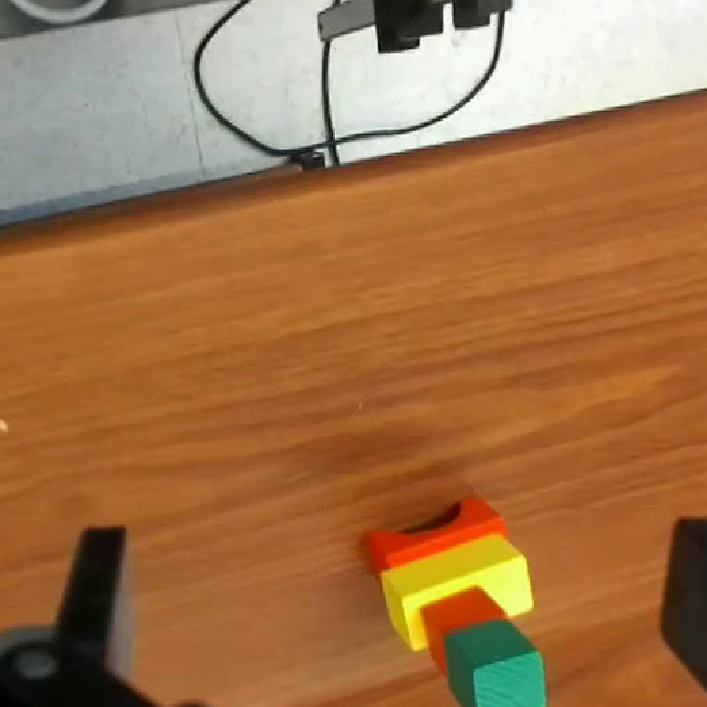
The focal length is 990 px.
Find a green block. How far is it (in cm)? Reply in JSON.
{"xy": [496, 673], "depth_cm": 41.3}
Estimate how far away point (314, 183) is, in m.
0.457
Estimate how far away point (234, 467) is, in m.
0.488
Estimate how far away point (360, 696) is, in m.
0.548
